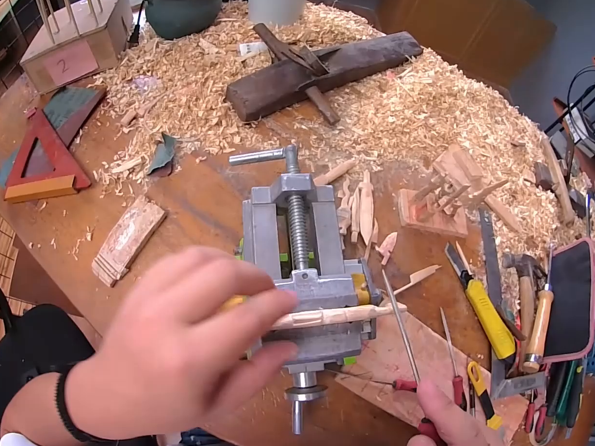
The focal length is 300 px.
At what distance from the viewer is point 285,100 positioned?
414mm

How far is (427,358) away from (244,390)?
0.260 meters

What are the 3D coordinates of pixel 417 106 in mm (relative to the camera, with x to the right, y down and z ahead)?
(197, -195, 440)

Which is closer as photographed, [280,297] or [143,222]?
[280,297]

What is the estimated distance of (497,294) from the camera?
358mm

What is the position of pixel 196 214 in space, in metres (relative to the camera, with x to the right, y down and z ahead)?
(-0.126, -0.012, 0.357)

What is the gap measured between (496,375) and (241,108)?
0.523m

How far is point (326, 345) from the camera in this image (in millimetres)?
203

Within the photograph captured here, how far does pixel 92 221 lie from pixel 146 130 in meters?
0.154

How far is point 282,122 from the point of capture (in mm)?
427

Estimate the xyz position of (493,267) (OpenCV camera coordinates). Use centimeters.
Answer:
(30.0, 6.6, 38.2)

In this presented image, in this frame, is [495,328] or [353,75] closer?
[495,328]

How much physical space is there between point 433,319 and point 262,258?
9.80 inches

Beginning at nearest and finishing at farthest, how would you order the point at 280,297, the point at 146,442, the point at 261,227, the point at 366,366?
the point at 280,297 < the point at 261,227 < the point at 366,366 < the point at 146,442

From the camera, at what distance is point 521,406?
29.3 centimetres

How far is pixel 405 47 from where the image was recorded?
1.590 ft

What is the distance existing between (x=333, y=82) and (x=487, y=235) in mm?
354

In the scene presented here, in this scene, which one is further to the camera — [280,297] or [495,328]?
[495,328]

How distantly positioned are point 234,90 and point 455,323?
1.458 feet

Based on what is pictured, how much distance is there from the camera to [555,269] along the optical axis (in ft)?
1.173

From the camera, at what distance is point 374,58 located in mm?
459

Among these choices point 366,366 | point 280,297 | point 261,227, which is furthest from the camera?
point 366,366

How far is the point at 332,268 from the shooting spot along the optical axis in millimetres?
247
